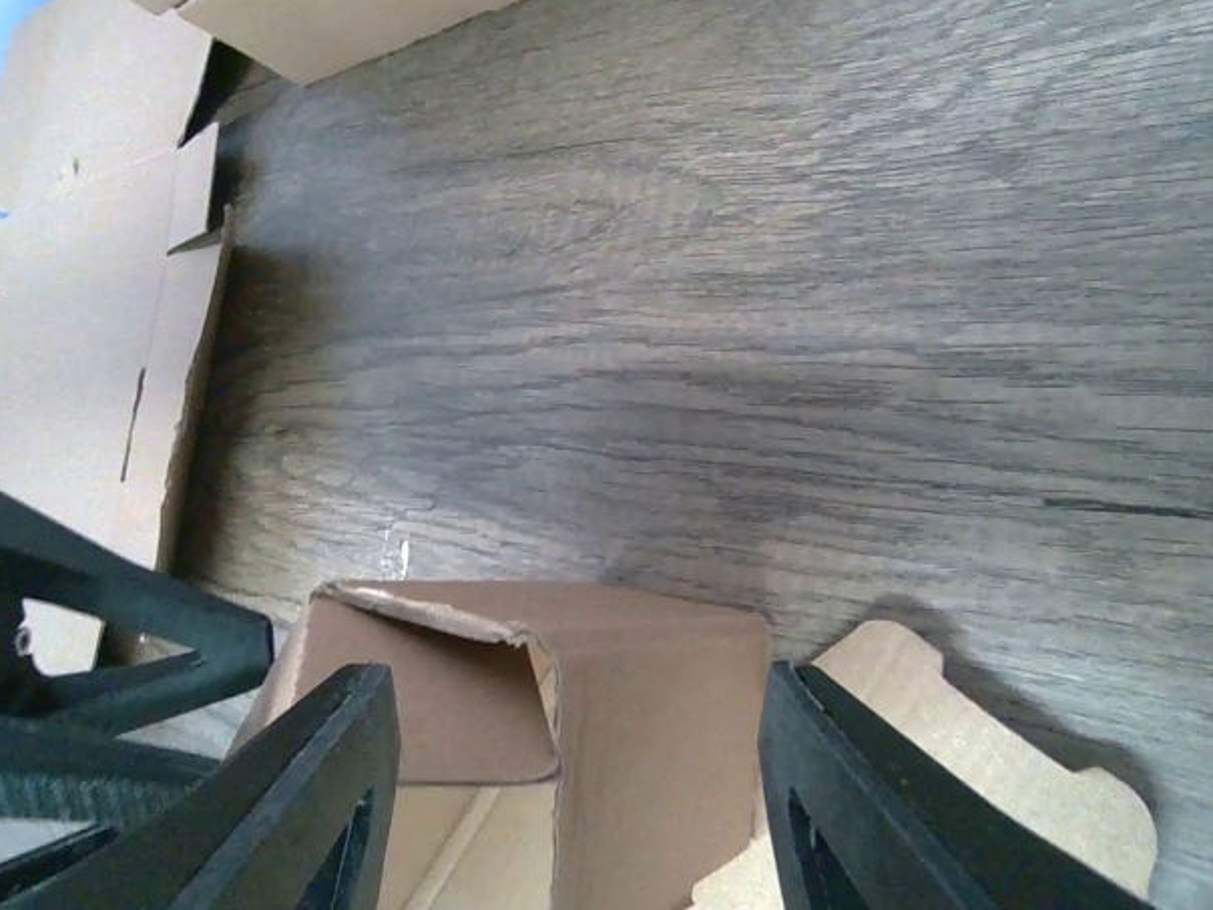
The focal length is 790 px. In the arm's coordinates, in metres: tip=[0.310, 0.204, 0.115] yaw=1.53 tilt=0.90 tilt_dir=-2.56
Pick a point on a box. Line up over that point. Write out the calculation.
Box: pixel (581, 720)
Spot straight below the gripper: (852, 676)
Error right in the picture ≈ -0.017 m
Error up in the picture ≈ -0.004 m
Picture right, in the arm's axes = (cos(yaw), sin(yaw)) = (cos(1.53), sin(1.53)) = (0.041, 0.999)
Picture up, in the arm's axes = (-sin(yaw), cos(yaw)) = (-0.999, 0.041)
Move = error right × picture right + error up × picture up = -0.017 × (0.041, 0.999) + (-0.004) × (-0.999, 0.041) = (0.003, -0.017) m
Target = tip + move = (0.310, 0.204) + (0.003, -0.017) = (0.313, 0.187) m
Distance to move = √(0.003² + (-0.017)²) = 0.017 m
Lined up before the move (within 0.02 m)? 0.017 < 0.02, so yes
